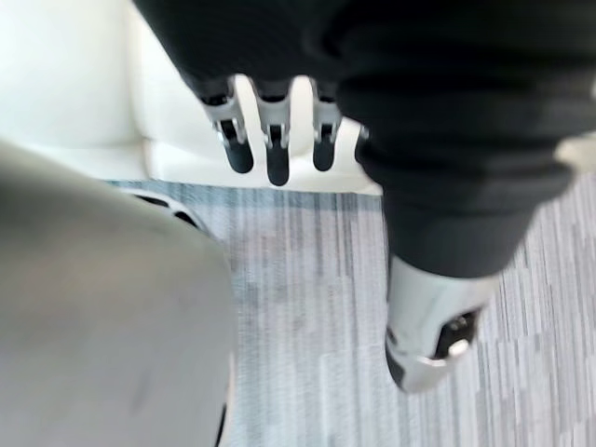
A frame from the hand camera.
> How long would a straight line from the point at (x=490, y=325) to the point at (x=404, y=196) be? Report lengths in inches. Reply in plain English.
Just about 40.4 inches.
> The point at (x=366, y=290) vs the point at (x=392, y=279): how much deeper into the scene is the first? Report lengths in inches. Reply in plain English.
That's about 24.0 inches.
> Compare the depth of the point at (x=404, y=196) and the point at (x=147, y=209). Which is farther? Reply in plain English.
The point at (x=147, y=209) is the farther one.
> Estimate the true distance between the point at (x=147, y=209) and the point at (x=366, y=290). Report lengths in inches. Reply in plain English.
Best guess: 23.9 inches.
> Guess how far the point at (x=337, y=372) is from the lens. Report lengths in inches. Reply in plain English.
That's 24.8 inches.
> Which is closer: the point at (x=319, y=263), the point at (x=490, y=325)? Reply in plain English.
Should be the point at (x=319, y=263).
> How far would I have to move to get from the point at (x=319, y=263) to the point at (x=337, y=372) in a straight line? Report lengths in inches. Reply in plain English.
Roughly 9.8 inches.
